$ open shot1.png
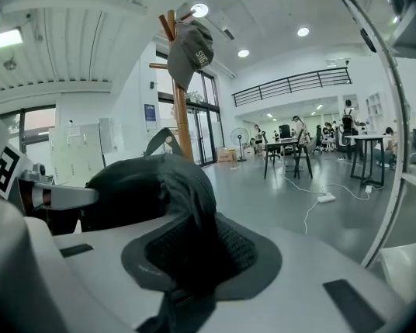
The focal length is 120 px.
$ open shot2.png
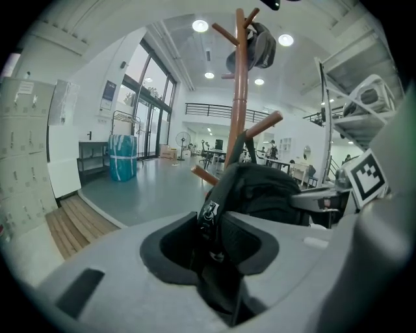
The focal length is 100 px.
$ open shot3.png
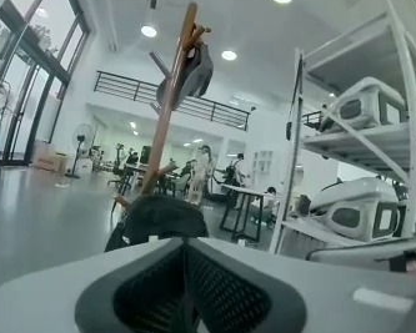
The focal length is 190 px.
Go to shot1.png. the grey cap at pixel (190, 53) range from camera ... 22 cm
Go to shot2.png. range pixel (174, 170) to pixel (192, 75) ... 520 cm
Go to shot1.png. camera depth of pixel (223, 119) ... 535 cm
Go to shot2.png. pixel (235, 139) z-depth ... 20 cm
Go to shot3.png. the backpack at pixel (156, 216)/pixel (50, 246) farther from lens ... pixel (50, 246)
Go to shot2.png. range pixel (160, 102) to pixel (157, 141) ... 173 cm
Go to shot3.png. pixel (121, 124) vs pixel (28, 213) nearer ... pixel (28, 213)
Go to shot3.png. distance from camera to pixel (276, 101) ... 647 cm
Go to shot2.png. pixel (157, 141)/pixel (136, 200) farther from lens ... pixel (157, 141)
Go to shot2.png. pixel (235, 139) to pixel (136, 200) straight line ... 163 cm
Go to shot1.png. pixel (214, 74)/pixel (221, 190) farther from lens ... pixel (214, 74)
